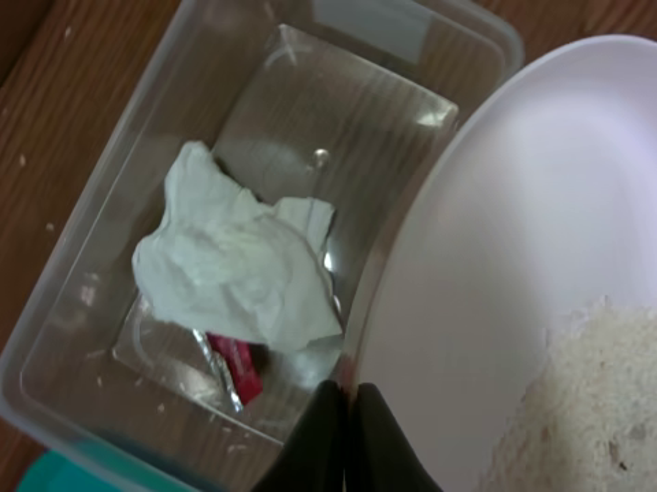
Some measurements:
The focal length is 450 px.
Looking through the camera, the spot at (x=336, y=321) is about 0.318 meters away.
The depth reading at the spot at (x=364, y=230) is 0.338 meters.
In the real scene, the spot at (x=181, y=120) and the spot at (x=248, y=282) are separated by 0.117 meters, point to point.
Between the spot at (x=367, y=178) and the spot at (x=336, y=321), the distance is 0.111 meters.
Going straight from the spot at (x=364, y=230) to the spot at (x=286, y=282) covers 0.074 meters.
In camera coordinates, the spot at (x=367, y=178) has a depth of 0.340 meters.
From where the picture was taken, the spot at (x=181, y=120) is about 0.298 meters away.
